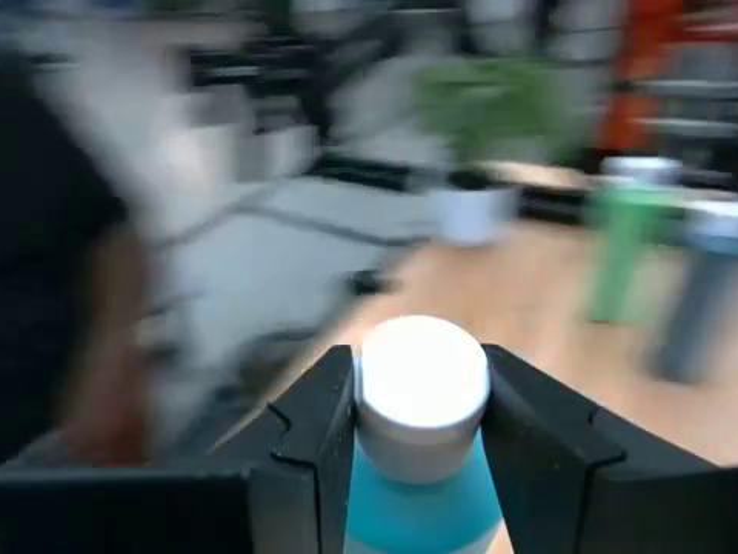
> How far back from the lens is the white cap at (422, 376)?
about 0.094 meters
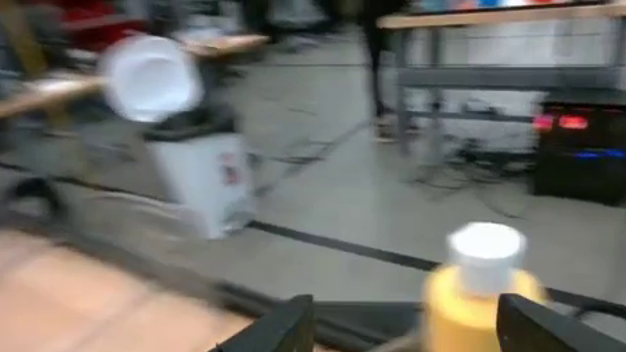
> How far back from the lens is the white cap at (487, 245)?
about 0.183 meters
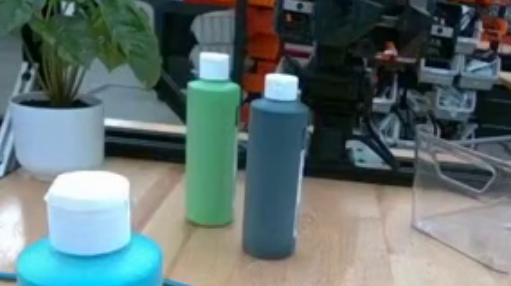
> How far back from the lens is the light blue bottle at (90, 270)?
about 0.196 meters
